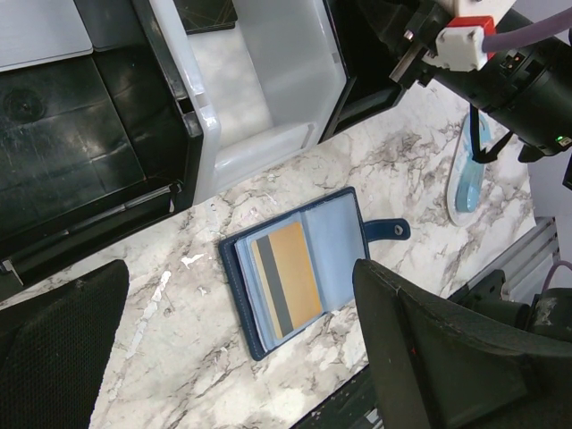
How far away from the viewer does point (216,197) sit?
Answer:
29.4 cm
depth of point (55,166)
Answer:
22.2 cm
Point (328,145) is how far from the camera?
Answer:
37.0 cm
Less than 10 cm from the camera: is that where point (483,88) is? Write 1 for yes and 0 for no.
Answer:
0
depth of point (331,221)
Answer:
35.8 cm
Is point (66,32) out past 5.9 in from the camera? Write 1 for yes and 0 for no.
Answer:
1
